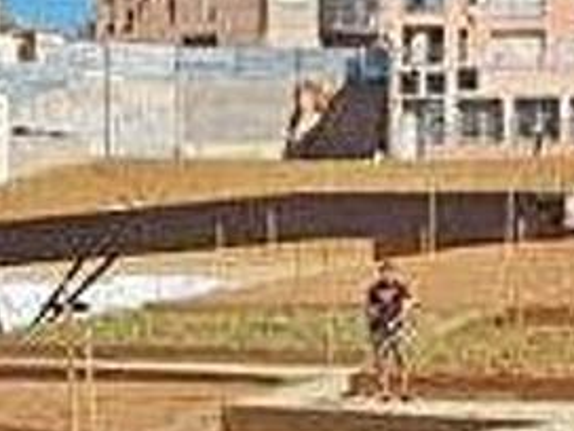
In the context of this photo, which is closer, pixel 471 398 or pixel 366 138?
pixel 471 398

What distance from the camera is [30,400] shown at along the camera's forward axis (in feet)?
108

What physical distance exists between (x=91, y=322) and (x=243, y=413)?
1276cm

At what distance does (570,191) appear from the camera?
1741 inches

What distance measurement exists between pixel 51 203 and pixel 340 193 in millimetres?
16639

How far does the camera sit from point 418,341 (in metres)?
29.3

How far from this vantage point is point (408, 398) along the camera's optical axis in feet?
83.4

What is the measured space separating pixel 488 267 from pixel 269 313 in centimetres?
365

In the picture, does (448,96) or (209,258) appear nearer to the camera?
(209,258)

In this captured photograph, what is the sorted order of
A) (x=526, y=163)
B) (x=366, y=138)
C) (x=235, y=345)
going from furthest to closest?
(x=366, y=138) > (x=526, y=163) > (x=235, y=345)

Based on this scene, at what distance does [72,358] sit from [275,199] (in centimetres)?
1408

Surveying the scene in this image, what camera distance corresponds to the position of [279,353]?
31.5 meters

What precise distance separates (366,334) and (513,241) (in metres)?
9.97

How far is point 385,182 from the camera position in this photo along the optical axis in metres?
62.4

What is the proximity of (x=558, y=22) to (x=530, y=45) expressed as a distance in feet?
3.52

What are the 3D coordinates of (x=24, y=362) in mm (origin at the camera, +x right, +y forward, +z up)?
(-3401, 36414, -1907)

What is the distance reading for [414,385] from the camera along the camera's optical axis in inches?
1034

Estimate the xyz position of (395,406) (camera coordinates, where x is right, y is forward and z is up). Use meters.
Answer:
(0.95, 24.29, -1.67)

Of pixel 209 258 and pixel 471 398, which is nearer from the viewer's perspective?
pixel 471 398

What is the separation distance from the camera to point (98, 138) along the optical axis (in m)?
79.2

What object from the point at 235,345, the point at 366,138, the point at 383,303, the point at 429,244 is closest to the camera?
the point at 383,303

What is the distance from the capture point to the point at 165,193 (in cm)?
6662

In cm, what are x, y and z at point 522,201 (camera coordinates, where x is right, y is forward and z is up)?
(370, 4367, 22)
